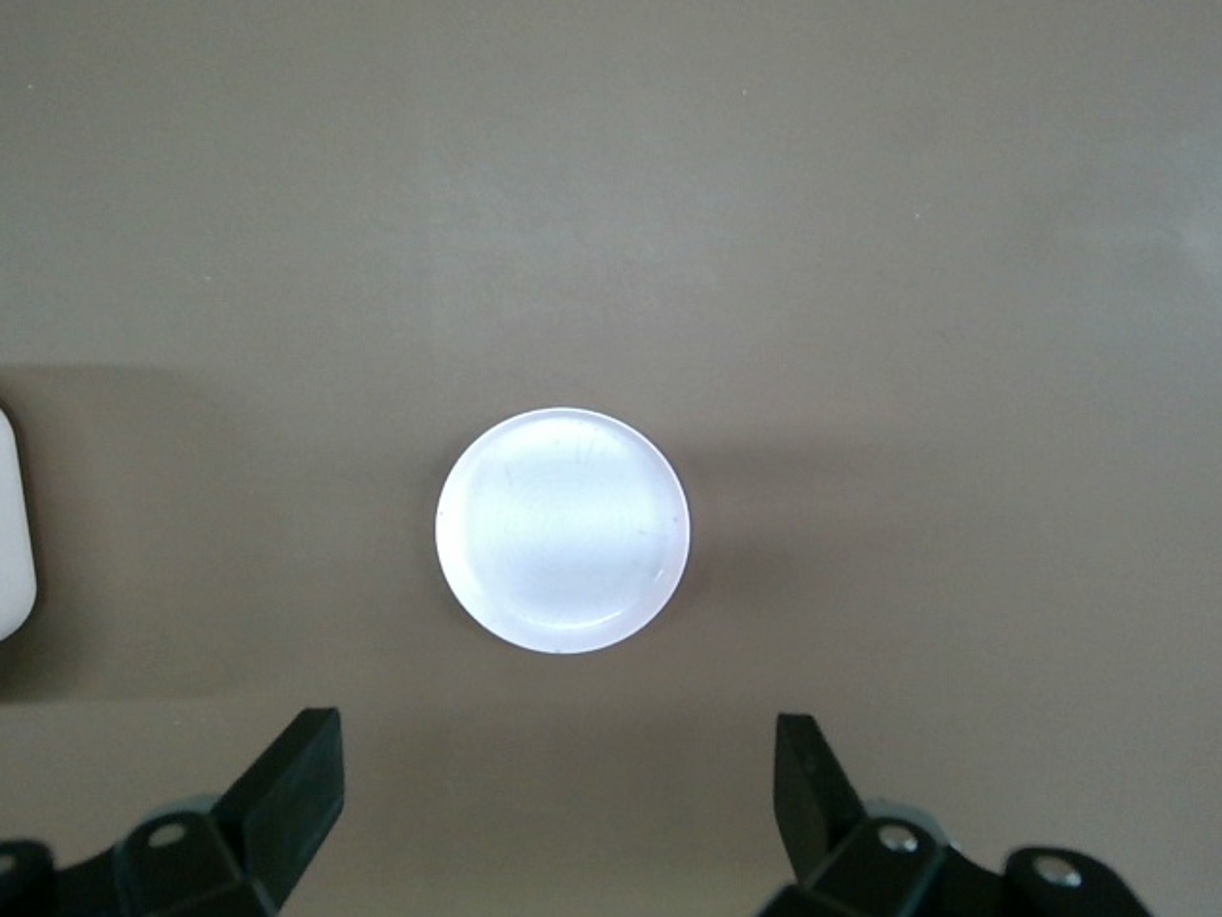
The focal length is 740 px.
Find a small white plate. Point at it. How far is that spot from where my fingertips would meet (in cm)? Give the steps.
Where the fingertips would meet: at (567, 731), depth ≈ 16.4 cm
Small white plate: at (562, 511), depth ≈ 55.2 cm
Forward = object depth - fingertip depth = 55.2 - 16.4 = 38.8 cm
Right of the fingertips ≈ -2.9 cm
Down from the fingertips ≈ -2.3 cm
Distance = sqrt(forward^2 + right^2 + down^2) = sqrt(38.8^2 + (-2.9)^2 + (-2.3)^2) = 39.0 cm
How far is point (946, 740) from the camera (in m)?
0.591
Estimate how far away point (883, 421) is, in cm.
54.6
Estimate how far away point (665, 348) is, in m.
0.534
